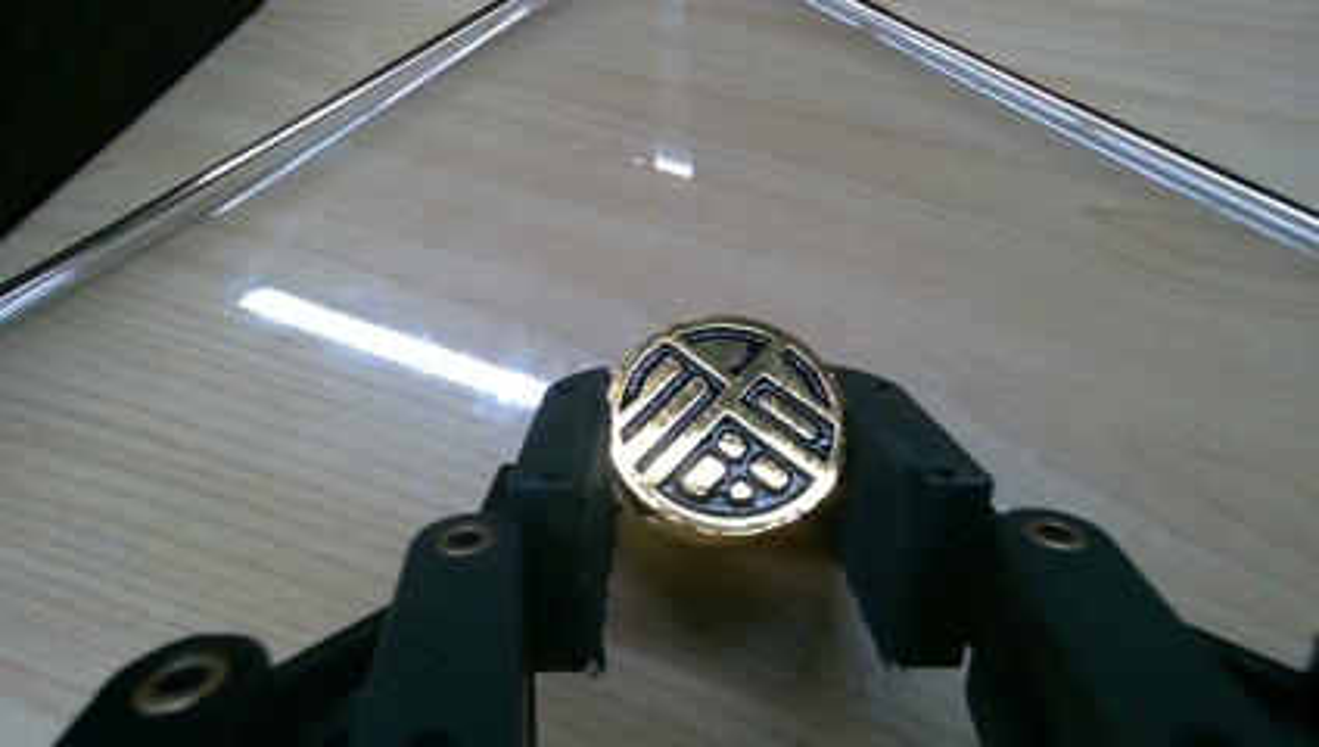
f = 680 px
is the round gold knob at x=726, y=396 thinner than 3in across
Yep.

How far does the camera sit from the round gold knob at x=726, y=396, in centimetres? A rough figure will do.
9cm or so.

